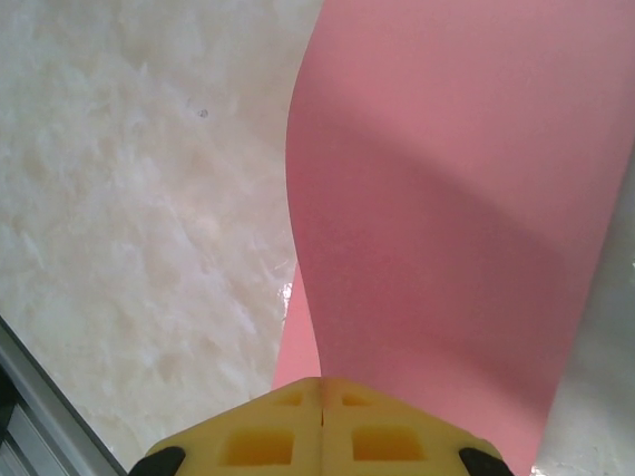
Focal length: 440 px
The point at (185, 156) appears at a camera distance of 7.5 inches.
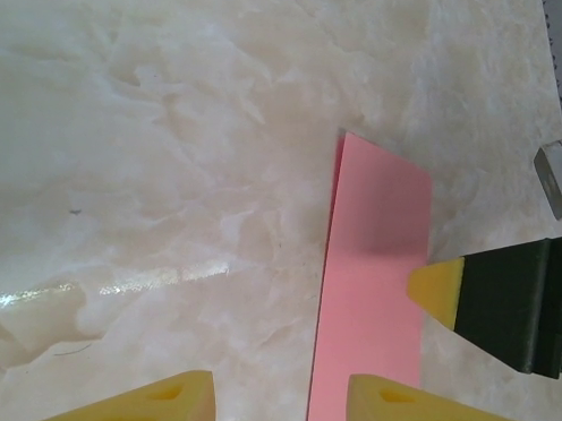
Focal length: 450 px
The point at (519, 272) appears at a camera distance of 7.2 inches.
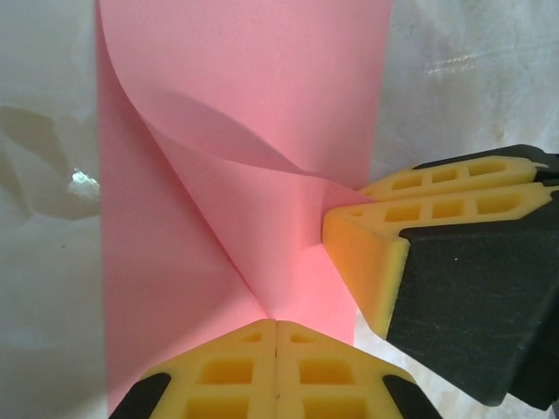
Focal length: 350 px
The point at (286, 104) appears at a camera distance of 4.1 inches.
